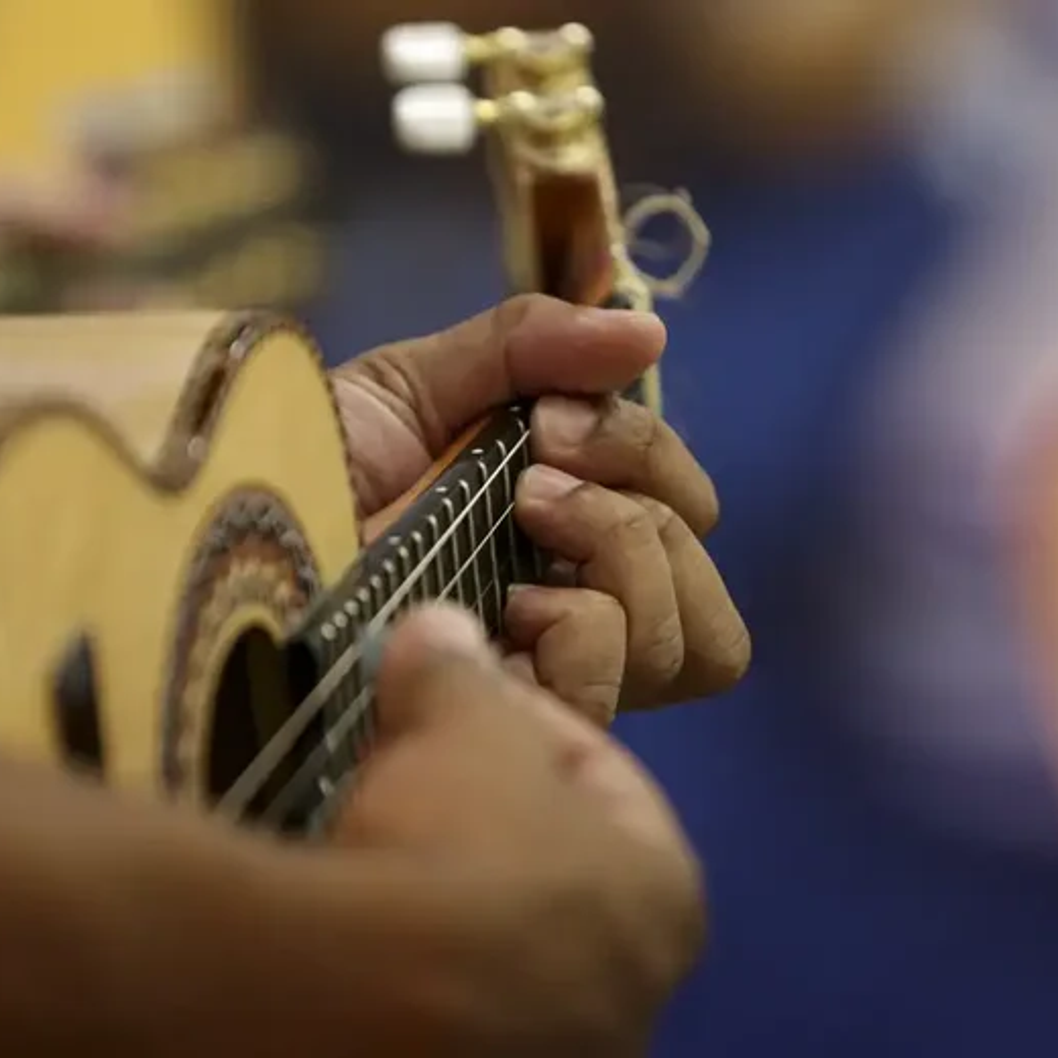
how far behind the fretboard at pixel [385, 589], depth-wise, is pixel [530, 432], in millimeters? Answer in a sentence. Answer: Along the optical axis, pixel [530, 432] is offset behind the fretboard at pixel [385, 589] by 153 millimeters.
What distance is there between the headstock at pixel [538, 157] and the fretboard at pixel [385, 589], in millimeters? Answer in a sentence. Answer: The actual distance between the headstock at pixel [538, 157] and the fretboard at pixel [385, 589] is close to 233 millimeters.
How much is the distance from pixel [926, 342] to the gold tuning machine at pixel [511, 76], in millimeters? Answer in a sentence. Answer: Pixel [926, 342] and the gold tuning machine at pixel [511, 76] are 320 millimeters apart.
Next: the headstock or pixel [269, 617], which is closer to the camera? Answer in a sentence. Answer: Between the headstock and pixel [269, 617], the one more in the foreground is pixel [269, 617].
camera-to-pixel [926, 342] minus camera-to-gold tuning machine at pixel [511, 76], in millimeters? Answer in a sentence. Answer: Pixel [926, 342] is more remote from the camera than the gold tuning machine at pixel [511, 76] by 257 millimeters.
